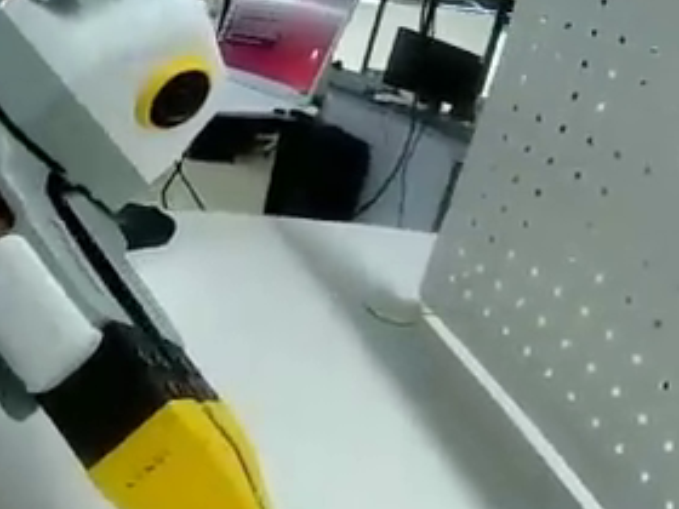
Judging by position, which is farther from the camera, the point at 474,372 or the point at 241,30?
the point at 241,30

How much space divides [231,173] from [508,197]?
333.7cm

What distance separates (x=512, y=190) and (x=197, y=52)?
0.295m

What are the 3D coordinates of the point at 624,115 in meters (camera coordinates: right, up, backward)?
(0.186, 0.098, -0.292)

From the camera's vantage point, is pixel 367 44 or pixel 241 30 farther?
pixel 367 44

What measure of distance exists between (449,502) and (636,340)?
0.498 ft

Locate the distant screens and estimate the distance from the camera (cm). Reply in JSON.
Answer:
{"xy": [309, 10], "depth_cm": 69.8}

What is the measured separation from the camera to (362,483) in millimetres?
260

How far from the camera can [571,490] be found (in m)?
0.297

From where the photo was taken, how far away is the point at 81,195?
0.150 m

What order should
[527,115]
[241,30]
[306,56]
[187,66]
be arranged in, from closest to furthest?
[187,66], [527,115], [306,56], [241,30]

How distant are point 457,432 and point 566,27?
0.306 metres

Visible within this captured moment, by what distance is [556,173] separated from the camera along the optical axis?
34.4 cm

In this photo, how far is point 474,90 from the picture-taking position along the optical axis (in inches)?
105.24

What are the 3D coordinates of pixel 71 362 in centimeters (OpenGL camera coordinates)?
(-5.4, -2.0, -9.1)

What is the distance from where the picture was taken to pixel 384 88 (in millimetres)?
3052

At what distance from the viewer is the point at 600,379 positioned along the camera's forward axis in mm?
296

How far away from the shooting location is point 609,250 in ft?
0.988
